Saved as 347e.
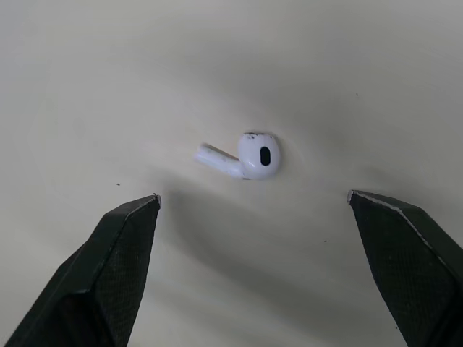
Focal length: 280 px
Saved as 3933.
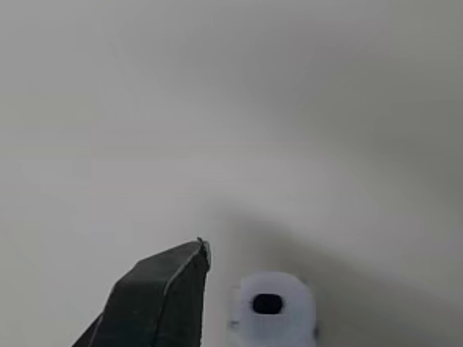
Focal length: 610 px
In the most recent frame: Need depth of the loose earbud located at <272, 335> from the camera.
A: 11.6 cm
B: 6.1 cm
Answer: A
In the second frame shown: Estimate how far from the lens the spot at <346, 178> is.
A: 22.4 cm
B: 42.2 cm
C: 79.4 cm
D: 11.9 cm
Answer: D
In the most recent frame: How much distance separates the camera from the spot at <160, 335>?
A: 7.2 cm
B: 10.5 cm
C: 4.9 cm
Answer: A
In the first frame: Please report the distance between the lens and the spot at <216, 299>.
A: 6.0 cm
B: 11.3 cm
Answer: B
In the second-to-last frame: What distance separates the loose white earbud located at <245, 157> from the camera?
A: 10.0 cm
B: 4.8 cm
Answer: A
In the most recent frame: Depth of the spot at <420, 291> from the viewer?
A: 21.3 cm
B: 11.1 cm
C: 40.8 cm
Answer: B
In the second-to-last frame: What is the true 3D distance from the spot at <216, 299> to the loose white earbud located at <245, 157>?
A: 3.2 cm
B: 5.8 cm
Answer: B
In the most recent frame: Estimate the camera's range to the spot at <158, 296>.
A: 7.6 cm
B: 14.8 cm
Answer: A
